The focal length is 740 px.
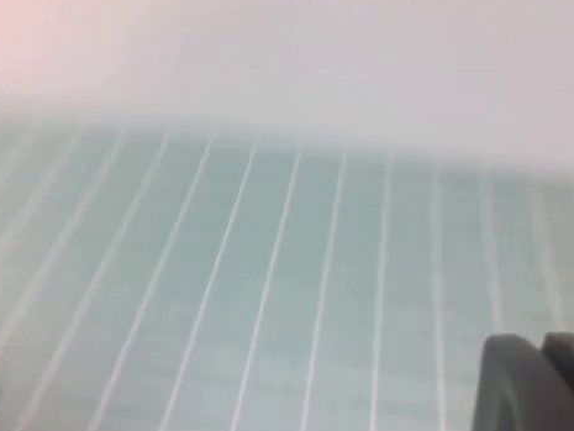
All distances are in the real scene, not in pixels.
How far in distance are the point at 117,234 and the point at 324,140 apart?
0.838ft

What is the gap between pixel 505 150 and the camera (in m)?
0.793

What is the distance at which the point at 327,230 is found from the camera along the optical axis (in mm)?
708

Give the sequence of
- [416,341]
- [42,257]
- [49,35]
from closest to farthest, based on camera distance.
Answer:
[416,341]
[42,257]
[49,35]

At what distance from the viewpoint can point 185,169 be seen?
0.783 m

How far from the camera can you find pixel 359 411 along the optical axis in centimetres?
52.9

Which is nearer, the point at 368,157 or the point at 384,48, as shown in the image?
the point at 384,48

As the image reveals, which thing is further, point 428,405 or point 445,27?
point 445,27

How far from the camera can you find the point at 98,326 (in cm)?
58.4

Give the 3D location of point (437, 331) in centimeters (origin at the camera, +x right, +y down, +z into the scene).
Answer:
(12.1, 9.4, 60.3)

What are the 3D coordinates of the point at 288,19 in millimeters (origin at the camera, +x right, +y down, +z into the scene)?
(1, -193, 745)

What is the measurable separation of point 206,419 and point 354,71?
40.3 cm

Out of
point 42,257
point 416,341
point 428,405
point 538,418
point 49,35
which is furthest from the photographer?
point 49,35

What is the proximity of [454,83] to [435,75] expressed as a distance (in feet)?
0.069

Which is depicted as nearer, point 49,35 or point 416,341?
point 416,341

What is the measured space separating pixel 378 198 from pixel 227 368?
279mm

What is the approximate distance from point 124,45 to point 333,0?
0.745 ft

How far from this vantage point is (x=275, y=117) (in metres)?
0.811

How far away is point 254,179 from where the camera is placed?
774mm

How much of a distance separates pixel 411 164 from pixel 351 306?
0.810 feet

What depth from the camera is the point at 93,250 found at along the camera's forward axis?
66.5cm

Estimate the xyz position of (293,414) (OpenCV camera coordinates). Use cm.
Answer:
(0.4, 14.1, 52.3)

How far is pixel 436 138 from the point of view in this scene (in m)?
0.798
